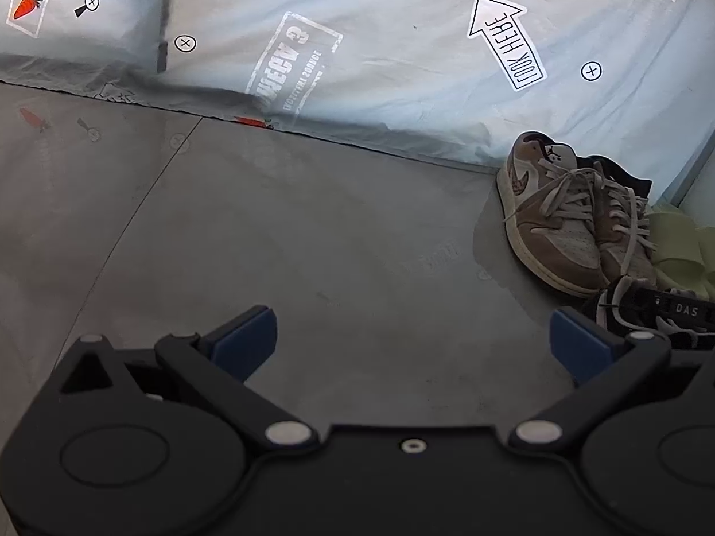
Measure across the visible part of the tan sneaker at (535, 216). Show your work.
Physical size ≈ 10.2 cm
Edges: (505, 219), (592, 211)
Size in the image = sqrt((592 - 505)^2 + (219 - 211)^2) = 87 px
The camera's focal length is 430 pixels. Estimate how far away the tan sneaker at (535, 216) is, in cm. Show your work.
Depth = focal length * physical size / size in the image = 430 * 10.2 / 87 = 50.4 cm
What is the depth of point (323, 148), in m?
0.520
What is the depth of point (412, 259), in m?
0.410
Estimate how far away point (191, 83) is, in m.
0.505
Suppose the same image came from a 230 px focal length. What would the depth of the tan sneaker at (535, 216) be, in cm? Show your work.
Depth = focal length * physical size / size in the image = 230 * 10.2 / 87 = 27.0 cm
